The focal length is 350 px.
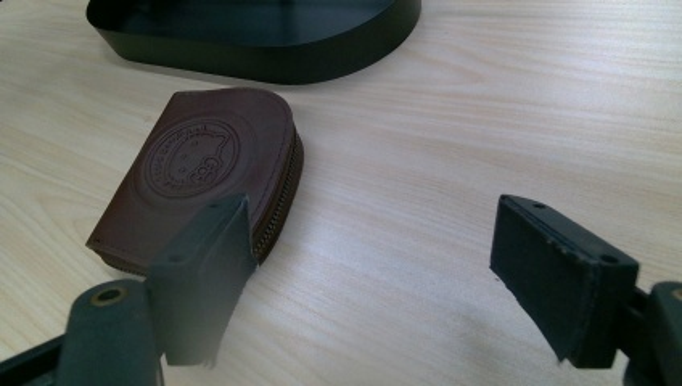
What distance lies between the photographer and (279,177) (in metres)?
0.159

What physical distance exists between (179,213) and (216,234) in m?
0.091

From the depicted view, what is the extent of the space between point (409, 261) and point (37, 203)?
23.4cm

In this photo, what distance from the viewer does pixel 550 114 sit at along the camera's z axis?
17.8cm

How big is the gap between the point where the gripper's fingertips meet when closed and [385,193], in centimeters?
6.2

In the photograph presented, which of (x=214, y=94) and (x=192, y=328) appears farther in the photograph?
(x=214, y=94)

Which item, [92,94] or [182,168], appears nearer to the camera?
[182,168]

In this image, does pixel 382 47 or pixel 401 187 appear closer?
pixel 401 187

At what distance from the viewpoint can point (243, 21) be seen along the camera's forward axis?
11.32 inches

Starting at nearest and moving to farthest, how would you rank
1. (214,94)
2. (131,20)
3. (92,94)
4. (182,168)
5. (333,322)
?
(333,322)
(182,168)
(214,94)
(92,94)
(131,20)

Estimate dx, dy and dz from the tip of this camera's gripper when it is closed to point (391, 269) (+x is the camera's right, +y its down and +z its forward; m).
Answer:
(0.013, 0.027, 0.039)

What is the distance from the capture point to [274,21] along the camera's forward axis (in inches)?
10.91

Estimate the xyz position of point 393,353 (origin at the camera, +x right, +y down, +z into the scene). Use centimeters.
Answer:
(2.0, 6.1, 13.3)

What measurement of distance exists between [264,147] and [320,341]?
0.091 m

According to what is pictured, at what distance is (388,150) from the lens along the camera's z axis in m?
0.187

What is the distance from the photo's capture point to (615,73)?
0.184m

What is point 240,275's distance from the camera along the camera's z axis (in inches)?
3.51

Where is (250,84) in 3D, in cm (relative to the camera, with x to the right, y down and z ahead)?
(-6.2, -7.5, 24.1)

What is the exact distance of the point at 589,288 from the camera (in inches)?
2.54

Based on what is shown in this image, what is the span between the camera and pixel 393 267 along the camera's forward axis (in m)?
0.152

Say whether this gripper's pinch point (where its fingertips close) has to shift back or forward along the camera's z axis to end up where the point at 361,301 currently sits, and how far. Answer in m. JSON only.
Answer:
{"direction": "forward", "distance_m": 0.034}

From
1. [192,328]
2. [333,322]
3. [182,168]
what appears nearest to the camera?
[192,328]

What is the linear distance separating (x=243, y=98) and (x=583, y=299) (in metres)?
0.173

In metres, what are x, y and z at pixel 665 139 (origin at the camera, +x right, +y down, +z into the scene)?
(0.147, -0.024, 0.158)

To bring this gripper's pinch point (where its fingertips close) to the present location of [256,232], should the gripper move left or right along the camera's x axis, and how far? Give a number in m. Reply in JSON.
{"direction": "left", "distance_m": 0.044}

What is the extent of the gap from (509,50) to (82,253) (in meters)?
0.270

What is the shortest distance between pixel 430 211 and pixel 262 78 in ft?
0.483
